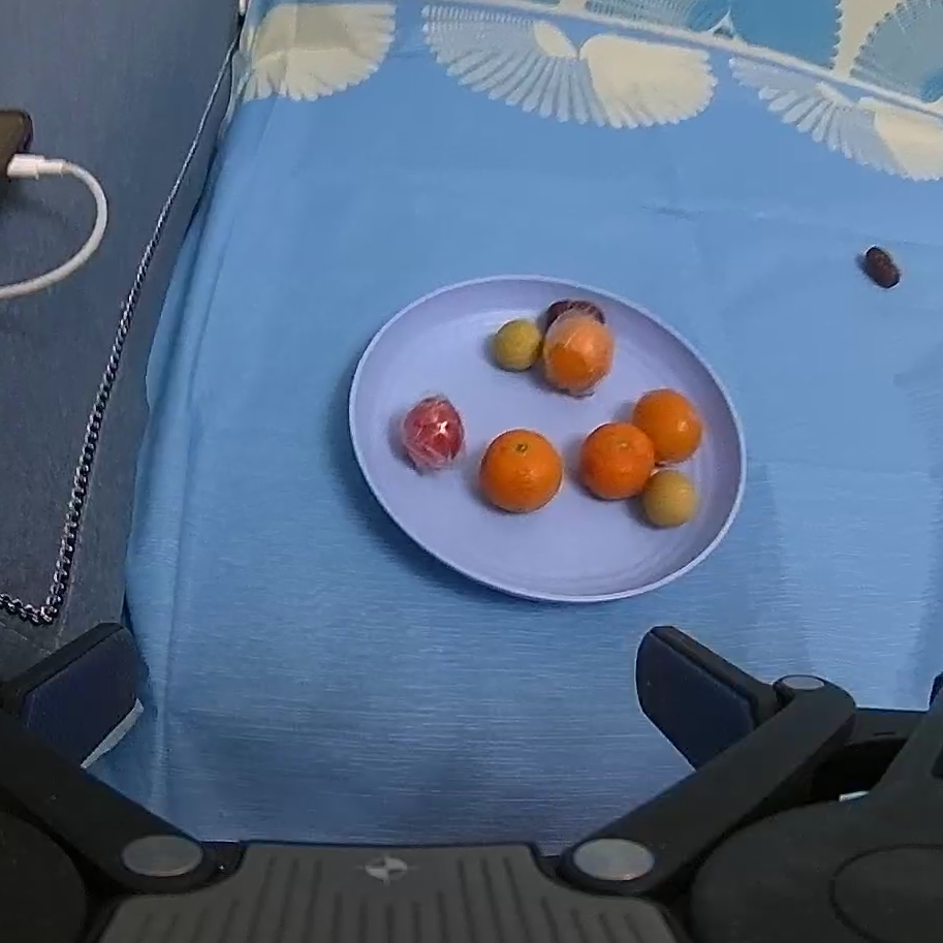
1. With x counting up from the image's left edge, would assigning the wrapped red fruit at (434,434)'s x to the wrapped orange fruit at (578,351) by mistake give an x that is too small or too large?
too small
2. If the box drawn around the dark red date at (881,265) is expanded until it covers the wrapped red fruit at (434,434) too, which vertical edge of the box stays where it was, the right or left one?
right
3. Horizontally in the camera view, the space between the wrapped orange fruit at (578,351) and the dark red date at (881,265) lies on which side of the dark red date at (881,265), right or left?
left
